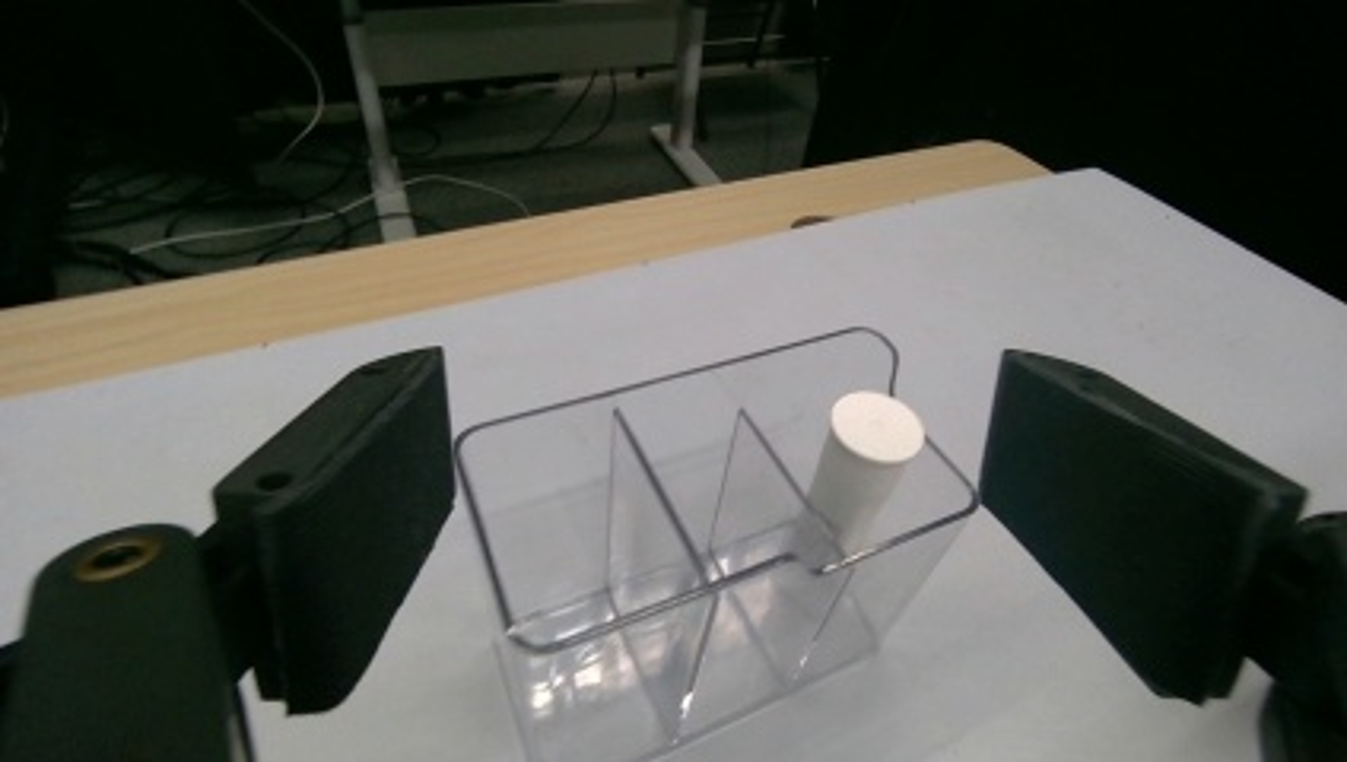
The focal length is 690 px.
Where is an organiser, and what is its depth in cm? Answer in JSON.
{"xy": [684, 595], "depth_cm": 14.2}
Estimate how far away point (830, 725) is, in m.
0.223
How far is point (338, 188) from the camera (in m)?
1.609
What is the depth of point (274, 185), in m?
1.593
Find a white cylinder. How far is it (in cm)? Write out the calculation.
Position in the image: (878, 433)
Opposite edges: (824, 445), (893, 489)
Apparent span = √((893 − 824)² + (489 − 445)²) = 82 px
Real span ≈ 2.3 cm
Depth = focal length × real span / apparent span = 690 × 2.3 / 82 = 19.4 cm
